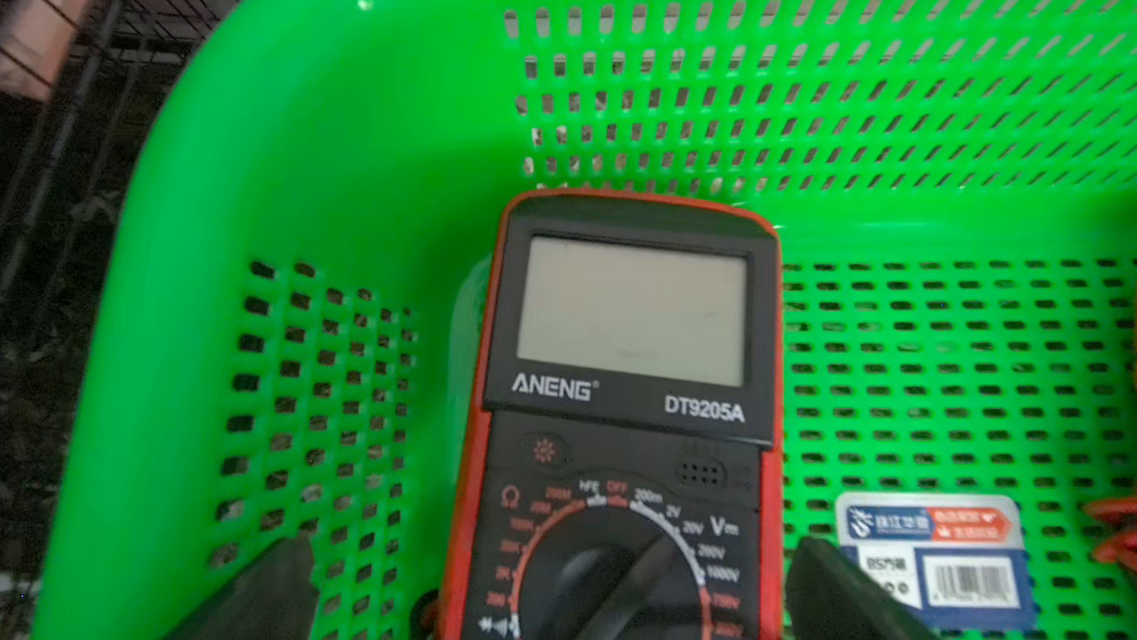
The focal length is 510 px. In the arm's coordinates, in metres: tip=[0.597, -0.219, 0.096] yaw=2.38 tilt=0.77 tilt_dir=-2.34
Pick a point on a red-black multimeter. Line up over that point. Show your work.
Red-black multimeter: at (615, 551)
Going straight down, the gripper lands at: (545, 536)
Gap right in the picture ≈ 0.018 m
Gap up in the picture ≈ -0.003 m
Picture right, in the arm's axes = (cos(yaw), sin(yaw)) = (cos(2.38), sin(2.38)) = (-0.724, 0.690)
Picture up, in the arm's axes = (-sin(yaw), cos(yaw)) = (-0.690, -0.724)
Move = gap right * picture right + gap up * picture up = 0.018 * (-0.724, 0.690) + (-0.003) * (-0.690, -0.724) = (-0.011, 0.015) m
Goal = tip + move = (0.597, -0.219) + (-0.011, 0.015) = (0.586, -0.204) m
Distance to move = sqrt((-0.011)^2 + 0.015^2) = 0.019 m
Lined up before moving (within 0.02 m)? 0.019 < 0.02, so yes
